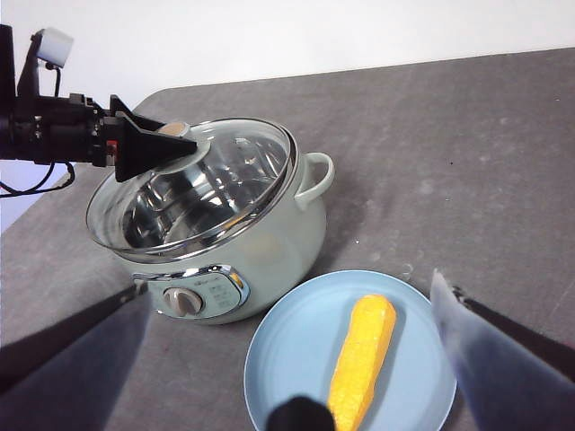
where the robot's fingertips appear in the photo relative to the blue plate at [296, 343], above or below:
Above.
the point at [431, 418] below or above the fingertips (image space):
Below.
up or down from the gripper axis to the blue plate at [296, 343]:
Down.
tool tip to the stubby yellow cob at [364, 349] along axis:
17.9 cm.
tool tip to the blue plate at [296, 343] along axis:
23.3 cm.
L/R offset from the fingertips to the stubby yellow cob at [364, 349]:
Right: 6.3 cm.
